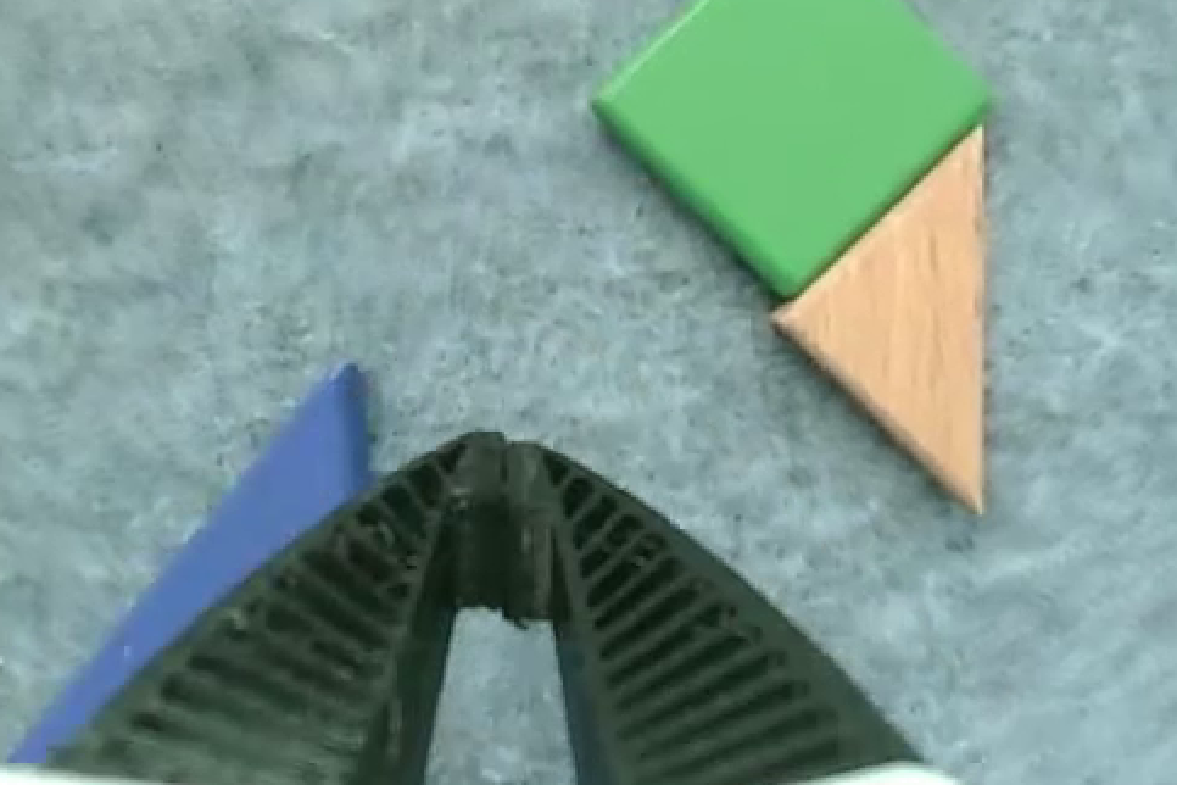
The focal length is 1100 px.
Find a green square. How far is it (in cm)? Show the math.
Position in the image: (800, 96)
Endpoints: (688, 201), (900, 0)
Apparent size = √((900 − 688)² + (201 − 0)²) = 292 px
Physical size ≈ 3.5 cm
Distance = focal length × physical size ÷ apparent size = 1100 × 3.5 ÷ 292 = 13.2 cm
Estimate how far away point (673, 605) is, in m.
0.10
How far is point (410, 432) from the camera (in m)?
0.14
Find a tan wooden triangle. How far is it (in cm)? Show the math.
Position in the image: (890, 323)
Endpoints: (776, 320), (983, 320)
Apparent size = 983 − 776 = 207 px
Physical size ≈ 2.5 cm
Distance = focal length × physical size ÷ apparent size = 1100 × 2.5 ÷ 207 = 13.3 cm
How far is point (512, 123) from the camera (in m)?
0.14
